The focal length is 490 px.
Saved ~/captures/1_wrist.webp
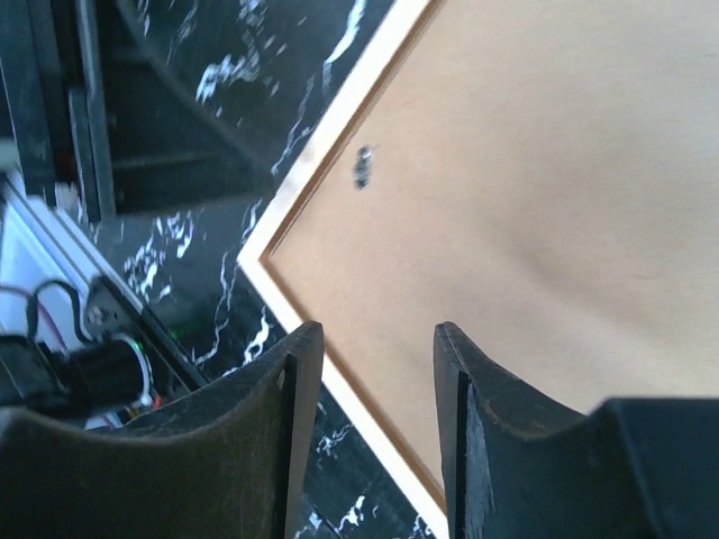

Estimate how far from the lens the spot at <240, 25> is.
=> 32.5 cm
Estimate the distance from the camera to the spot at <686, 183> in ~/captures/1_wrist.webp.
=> 17.8 cm
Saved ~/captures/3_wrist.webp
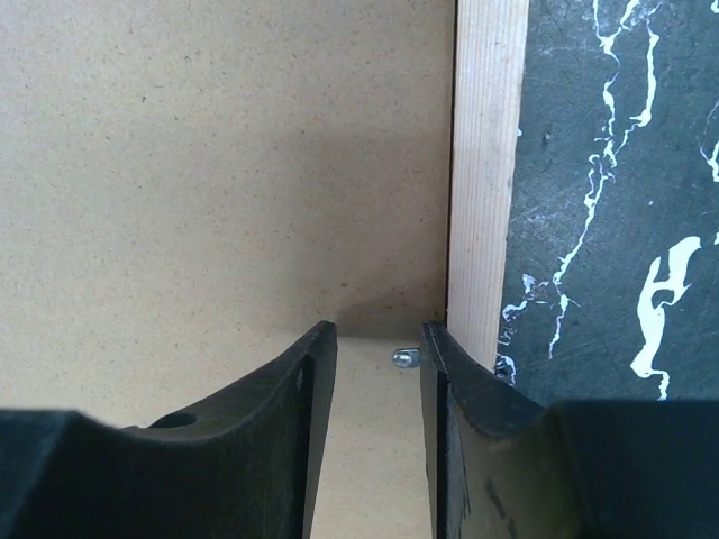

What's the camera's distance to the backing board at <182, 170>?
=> 13.9 cm
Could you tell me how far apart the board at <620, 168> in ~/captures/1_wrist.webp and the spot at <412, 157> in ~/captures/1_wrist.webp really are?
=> 10.0 cm
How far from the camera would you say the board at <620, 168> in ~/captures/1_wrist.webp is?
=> 19.3 cm
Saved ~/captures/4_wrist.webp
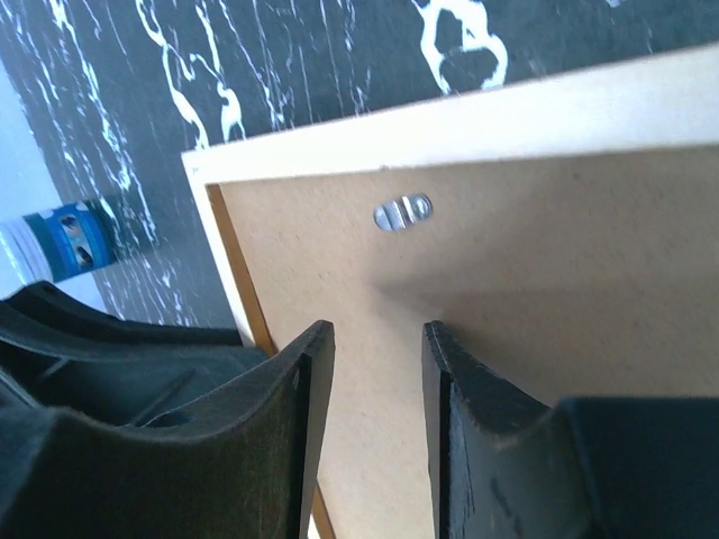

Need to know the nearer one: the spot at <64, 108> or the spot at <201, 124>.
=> the spot at <201, 124>
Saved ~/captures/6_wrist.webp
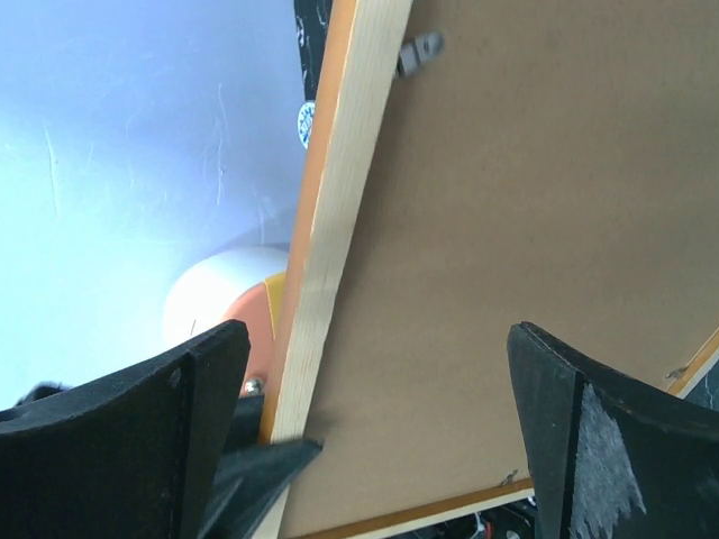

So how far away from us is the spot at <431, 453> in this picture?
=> 29.3 cm
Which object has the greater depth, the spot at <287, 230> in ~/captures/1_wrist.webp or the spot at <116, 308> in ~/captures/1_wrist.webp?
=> the spot at <116, 308> in ~/captures/1_wrist.webp
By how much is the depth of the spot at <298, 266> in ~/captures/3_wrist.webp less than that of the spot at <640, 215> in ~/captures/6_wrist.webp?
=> 7.7 cm
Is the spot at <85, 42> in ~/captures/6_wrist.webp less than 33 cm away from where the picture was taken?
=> no
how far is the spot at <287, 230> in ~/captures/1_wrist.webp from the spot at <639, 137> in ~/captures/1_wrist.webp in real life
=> 20.3 cm
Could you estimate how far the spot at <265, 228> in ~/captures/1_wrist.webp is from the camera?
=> 31.4 cm
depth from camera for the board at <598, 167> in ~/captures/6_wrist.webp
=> 19.8 cm
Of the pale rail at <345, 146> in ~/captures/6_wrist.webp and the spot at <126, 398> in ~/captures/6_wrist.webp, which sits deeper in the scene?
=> the pale rail at <345, 146> in ~/captures/6_wrist.webp
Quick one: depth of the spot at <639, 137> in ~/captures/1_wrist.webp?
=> 18.7 cm
